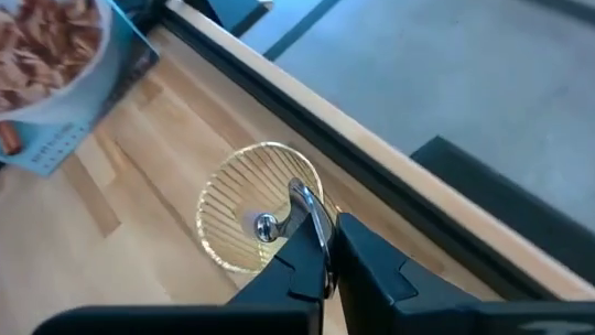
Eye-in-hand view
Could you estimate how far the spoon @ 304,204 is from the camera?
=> 11 centimetres.
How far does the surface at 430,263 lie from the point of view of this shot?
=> 27 centimetres.
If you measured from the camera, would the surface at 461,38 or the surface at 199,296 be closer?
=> The surface at 199,296.
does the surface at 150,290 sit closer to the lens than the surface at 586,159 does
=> Yes.
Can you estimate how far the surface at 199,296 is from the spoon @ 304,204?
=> 25 centimetres.
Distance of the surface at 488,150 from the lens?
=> 115 centimetres.
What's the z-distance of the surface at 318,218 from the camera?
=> 10 centimetres.
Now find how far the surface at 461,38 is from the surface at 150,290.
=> 143 centimetres.
